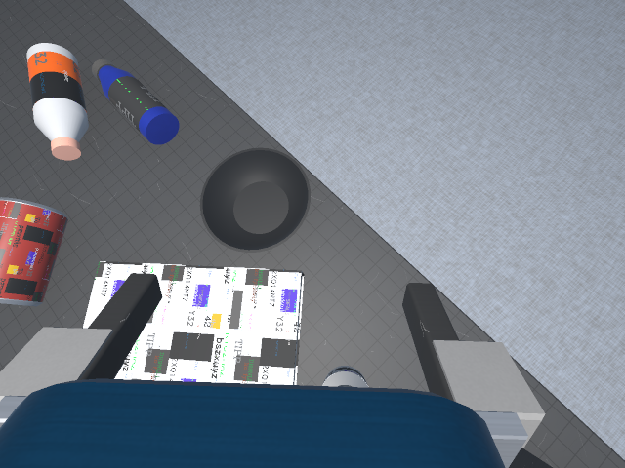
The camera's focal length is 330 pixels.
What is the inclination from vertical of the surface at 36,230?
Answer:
26 degrees
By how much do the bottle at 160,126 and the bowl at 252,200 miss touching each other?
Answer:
9.8 centimetres
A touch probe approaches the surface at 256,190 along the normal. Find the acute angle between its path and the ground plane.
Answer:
90 degrees
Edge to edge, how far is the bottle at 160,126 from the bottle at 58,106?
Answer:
2.1 centimetres
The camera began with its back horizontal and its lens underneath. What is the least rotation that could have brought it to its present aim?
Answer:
17 degrees
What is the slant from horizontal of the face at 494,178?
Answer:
0 degrees
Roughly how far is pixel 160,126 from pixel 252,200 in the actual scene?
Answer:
15.0 centimetres
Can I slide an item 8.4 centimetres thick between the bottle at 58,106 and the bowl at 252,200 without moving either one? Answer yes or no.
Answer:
Yes
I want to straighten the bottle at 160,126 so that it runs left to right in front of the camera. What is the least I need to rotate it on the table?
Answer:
45 degrees
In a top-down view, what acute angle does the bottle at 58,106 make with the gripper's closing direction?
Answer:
68 degrees
